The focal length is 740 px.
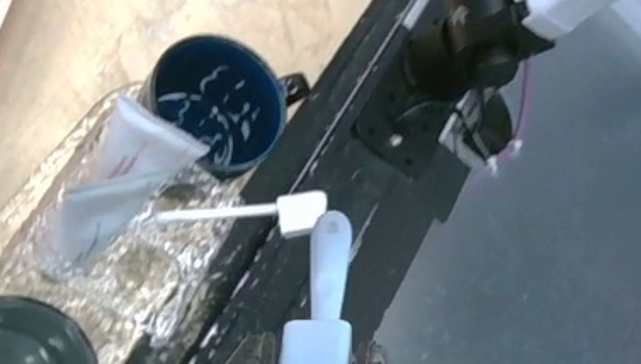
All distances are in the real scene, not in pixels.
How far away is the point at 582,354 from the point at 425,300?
0.178 m

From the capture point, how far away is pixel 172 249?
42.9 cm

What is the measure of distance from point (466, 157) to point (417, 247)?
0.106 m

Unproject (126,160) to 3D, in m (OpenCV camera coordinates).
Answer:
(-0.102, -0.011, 0.397)

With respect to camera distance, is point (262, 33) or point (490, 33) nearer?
point (490, 33)

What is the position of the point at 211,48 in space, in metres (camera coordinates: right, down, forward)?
(-0.069, -0.084, 0.480)

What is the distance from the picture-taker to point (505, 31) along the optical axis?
0.521 meters

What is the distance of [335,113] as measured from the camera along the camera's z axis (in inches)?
24.11

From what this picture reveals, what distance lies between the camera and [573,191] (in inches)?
27.83

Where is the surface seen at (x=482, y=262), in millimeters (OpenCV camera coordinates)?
(141, 71, 629)

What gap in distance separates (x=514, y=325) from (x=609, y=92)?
0.978 feet

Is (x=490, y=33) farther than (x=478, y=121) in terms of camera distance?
No

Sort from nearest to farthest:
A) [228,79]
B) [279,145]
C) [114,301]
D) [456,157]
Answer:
[114,301] → [228,79] → [279,145] → [456,157]

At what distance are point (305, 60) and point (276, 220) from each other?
0.140 metres

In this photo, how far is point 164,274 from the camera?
1.390 ft

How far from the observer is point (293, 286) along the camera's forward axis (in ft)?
1.790

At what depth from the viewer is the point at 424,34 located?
625 millimetres

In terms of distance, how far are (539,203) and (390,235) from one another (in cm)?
17.5

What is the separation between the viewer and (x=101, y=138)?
39.8cm

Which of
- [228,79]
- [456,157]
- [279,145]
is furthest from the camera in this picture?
[456,157]

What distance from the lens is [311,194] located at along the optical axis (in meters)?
0.426

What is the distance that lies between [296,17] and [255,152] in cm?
18.0
